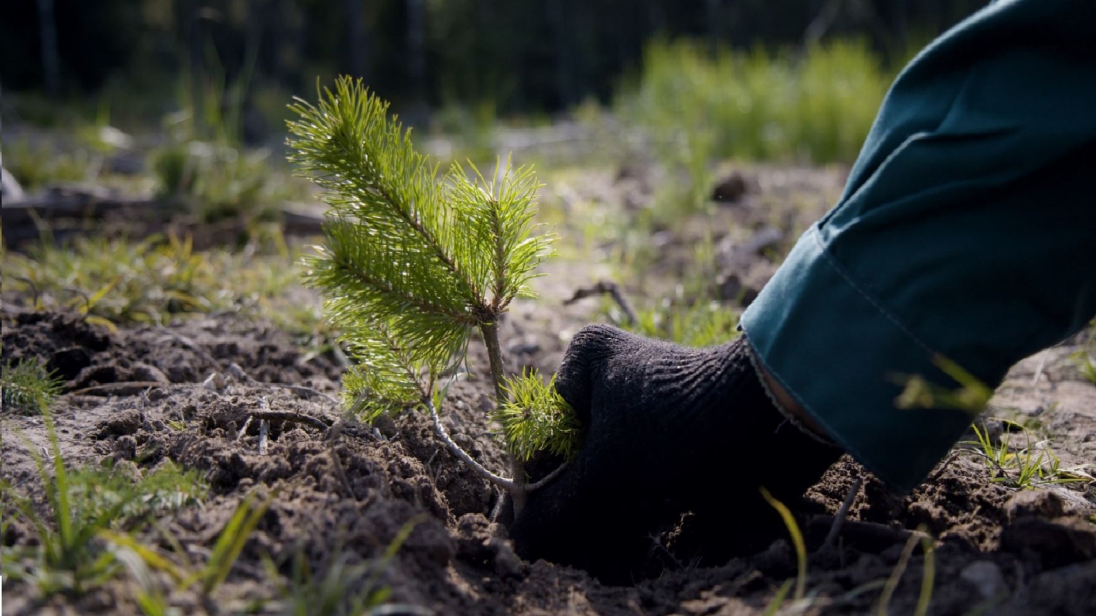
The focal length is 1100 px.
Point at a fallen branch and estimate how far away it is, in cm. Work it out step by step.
Position in the image: (118, 388)
Endpoints: (66, 393), (168, 384)
Apparent size = sqrt((168 - 66)^2 + (393 - 384)^2) = 102 px
Actual size: about 5.8 cm
Distance from the camera = focal length * actual size / apparent size = 1100 * 5.8 / 102 = 62.5 cm
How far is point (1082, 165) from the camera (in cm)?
44.5
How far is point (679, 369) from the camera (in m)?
0.51
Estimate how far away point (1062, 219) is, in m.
0.44
